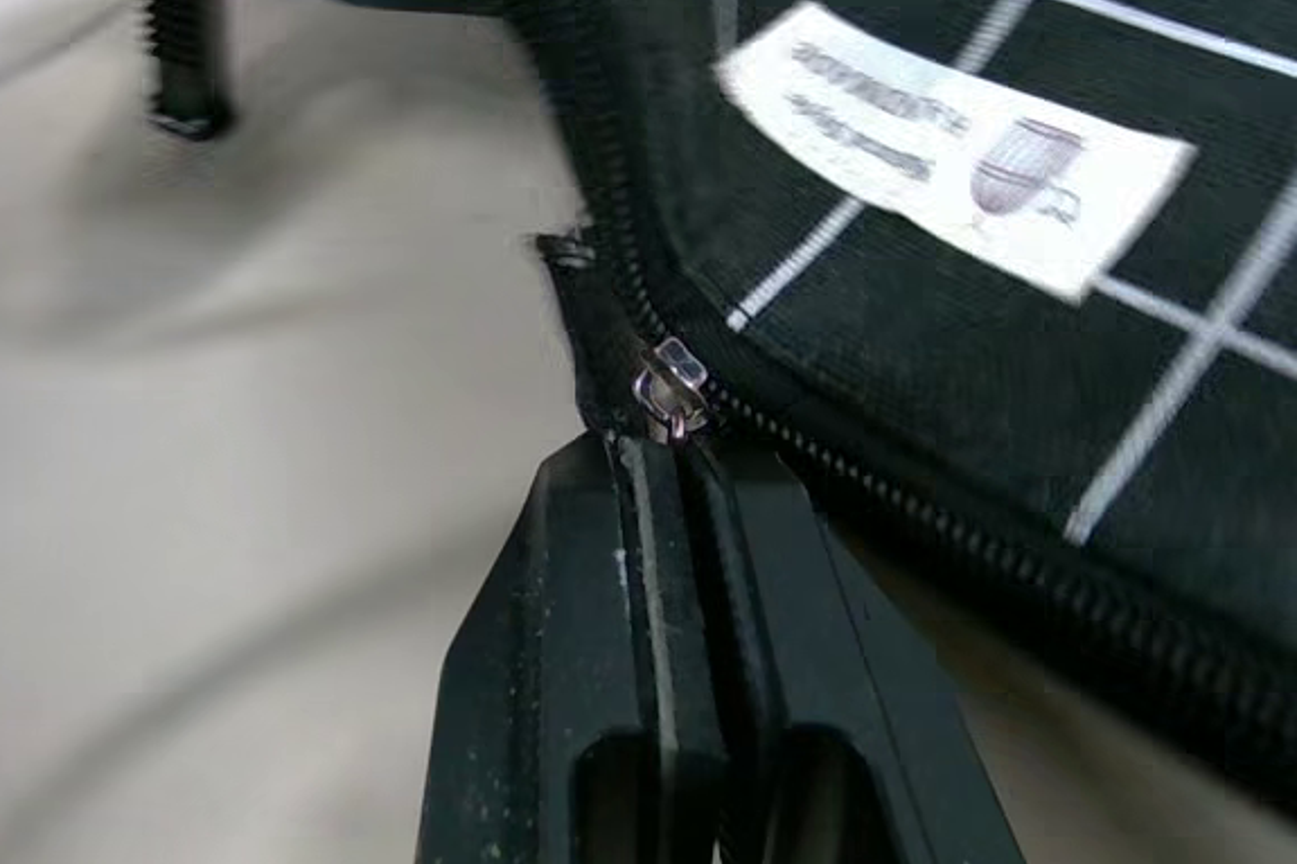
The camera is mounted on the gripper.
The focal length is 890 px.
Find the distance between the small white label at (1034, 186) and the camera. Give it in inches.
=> 3.9 in
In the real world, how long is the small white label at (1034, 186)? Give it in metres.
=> 0.050 m
